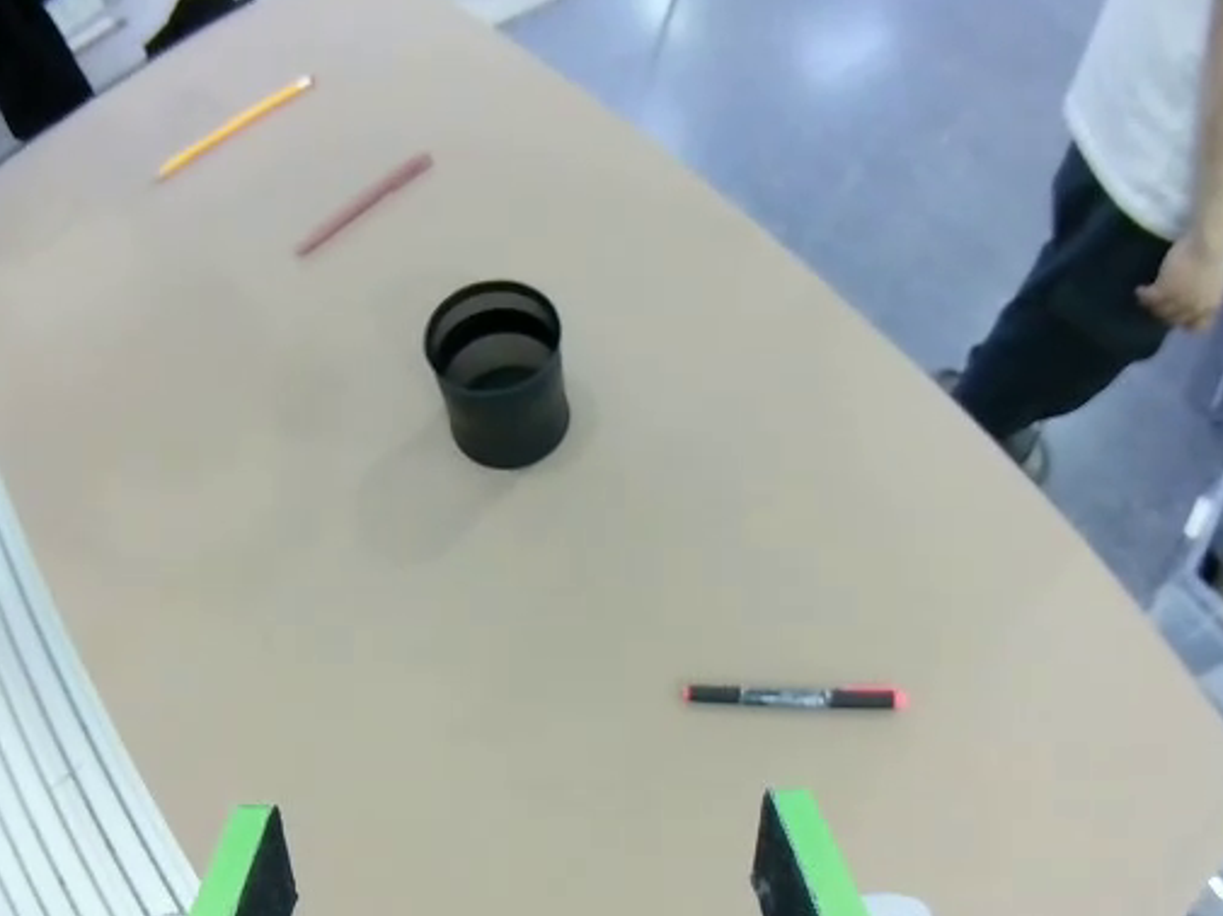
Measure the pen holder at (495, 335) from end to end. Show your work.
Real size ≈ 12.0 cm
Opposite edges: (487, 281), (504, 467)
Size in the image = √((504 - 487)² + (467 - 281)²) = 187 px
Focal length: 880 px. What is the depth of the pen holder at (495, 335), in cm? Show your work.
Depth = focal length × real size / size in the image = 880 × 12.0 / 187 = 56.5 cm
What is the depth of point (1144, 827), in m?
0.446
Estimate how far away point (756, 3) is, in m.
2.057
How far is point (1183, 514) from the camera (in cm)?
141.9
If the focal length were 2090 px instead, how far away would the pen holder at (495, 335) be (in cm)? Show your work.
Depth = focal length × real size / size in the image = 2090 × 12.0 / 187 = 134.1 cm
